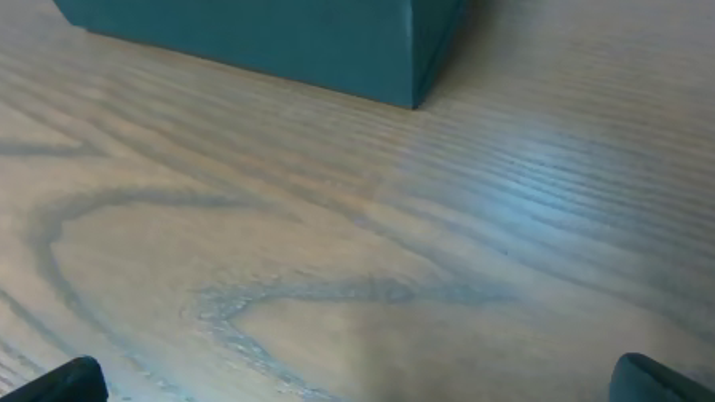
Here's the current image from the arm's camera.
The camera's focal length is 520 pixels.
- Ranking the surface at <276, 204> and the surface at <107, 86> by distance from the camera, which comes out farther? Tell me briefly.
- The more distant is the surface at <107, 86>.
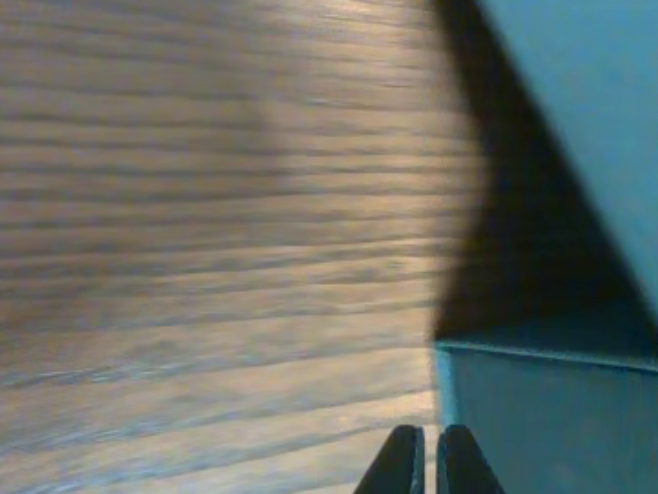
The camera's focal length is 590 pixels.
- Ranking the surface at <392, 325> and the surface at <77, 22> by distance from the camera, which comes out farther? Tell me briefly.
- The more distant is the surface at <392, 325>.
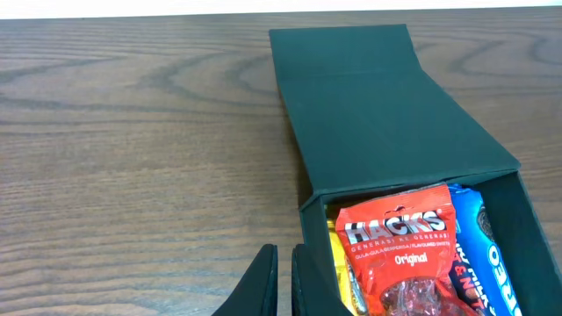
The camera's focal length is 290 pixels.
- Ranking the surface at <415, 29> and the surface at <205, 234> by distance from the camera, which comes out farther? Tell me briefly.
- The more distant is the surface at <415, 29>.
